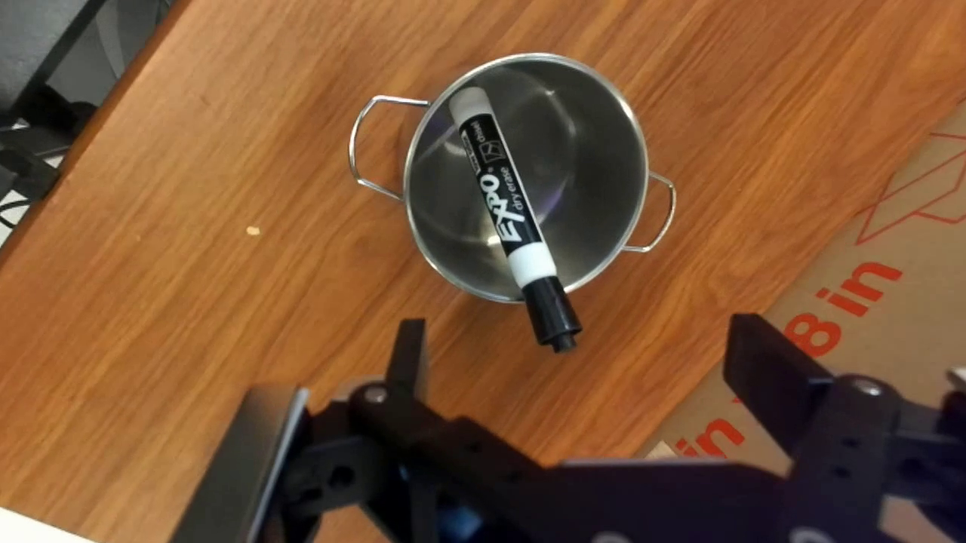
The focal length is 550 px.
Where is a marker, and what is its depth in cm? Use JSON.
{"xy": [555, 321], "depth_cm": 21.4}
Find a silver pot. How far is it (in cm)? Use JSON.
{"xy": [568, 123], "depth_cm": 26.3}
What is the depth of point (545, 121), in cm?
26.6
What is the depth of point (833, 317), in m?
0.299
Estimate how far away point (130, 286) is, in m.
0.257
